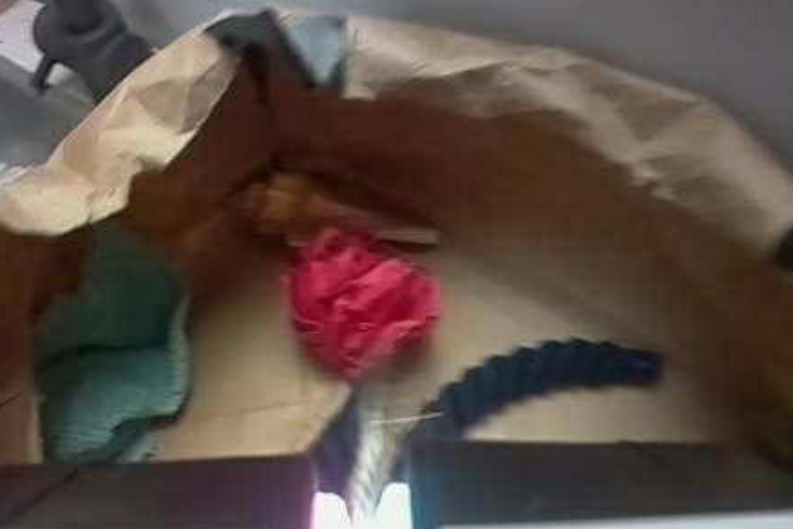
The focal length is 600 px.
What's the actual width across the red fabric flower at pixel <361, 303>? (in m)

About 0.045 meters.

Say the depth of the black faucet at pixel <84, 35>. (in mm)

306 millimeters from the camera.

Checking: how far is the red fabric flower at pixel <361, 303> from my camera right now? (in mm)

The depth is 202 millimeters.

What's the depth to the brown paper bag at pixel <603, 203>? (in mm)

The depth is 208 millimeters.

